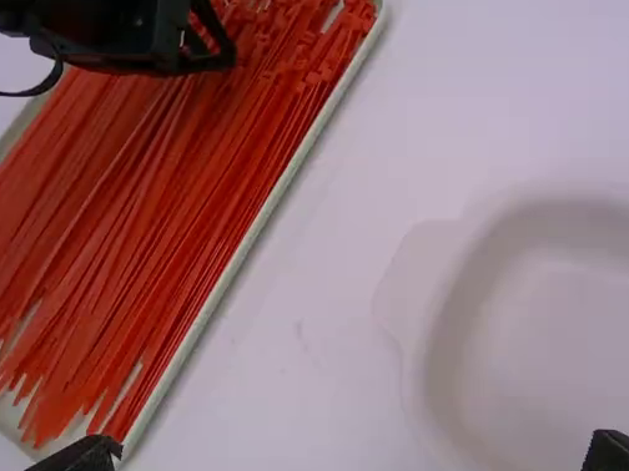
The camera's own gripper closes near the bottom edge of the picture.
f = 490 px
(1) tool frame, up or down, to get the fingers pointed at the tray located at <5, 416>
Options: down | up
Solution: down
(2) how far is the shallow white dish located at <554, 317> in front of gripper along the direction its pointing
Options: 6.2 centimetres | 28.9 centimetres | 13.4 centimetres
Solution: 13.4 centimetres
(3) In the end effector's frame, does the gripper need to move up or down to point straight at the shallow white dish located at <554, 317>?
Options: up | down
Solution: down
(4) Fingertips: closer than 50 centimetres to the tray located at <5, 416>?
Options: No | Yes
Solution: Yes
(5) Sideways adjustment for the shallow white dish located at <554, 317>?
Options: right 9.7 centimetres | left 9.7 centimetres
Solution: right 9.7 centimetres
